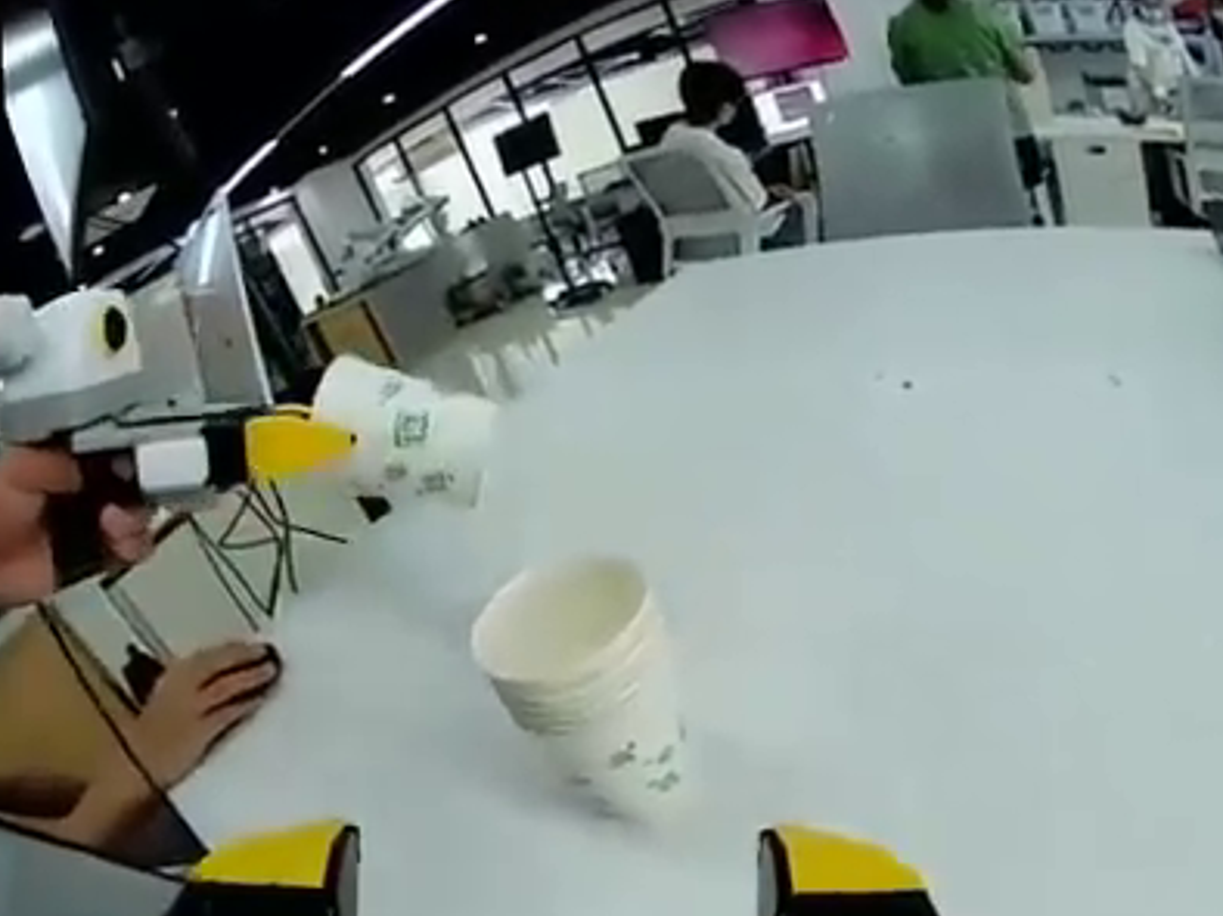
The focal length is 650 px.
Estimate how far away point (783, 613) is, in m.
0.360
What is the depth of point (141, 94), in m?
0.549
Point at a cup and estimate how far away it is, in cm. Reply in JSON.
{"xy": [420, 436], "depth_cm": 29.3}
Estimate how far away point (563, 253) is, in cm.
475.4
